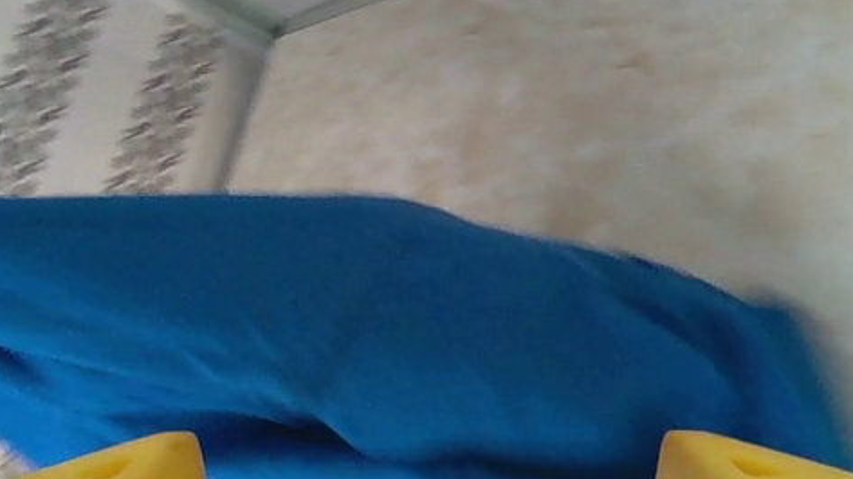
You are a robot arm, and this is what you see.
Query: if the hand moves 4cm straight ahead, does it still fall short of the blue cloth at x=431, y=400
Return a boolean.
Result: true
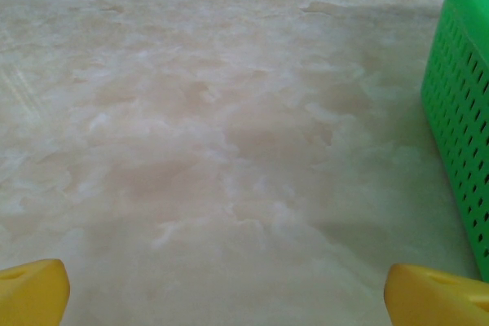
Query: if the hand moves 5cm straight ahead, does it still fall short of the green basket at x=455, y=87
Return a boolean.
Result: true
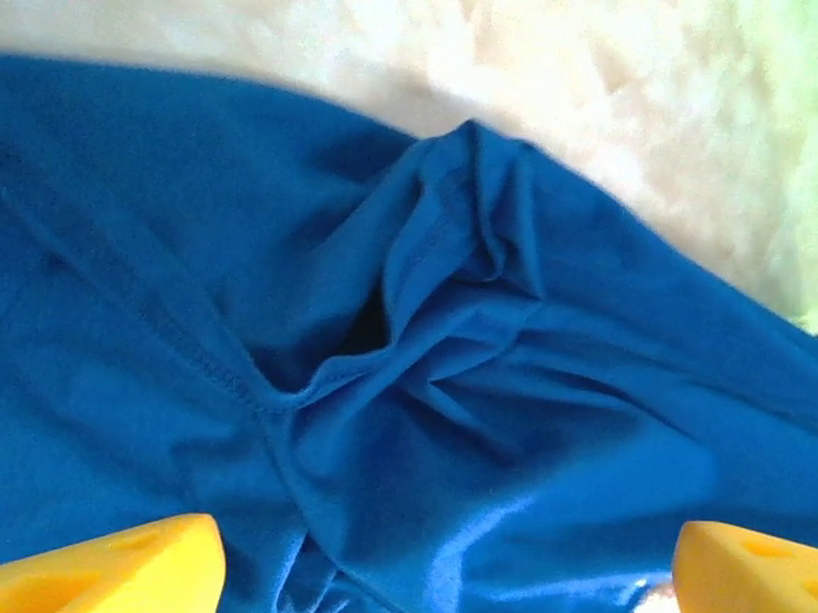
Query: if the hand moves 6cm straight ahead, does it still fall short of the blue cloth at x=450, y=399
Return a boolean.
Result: true
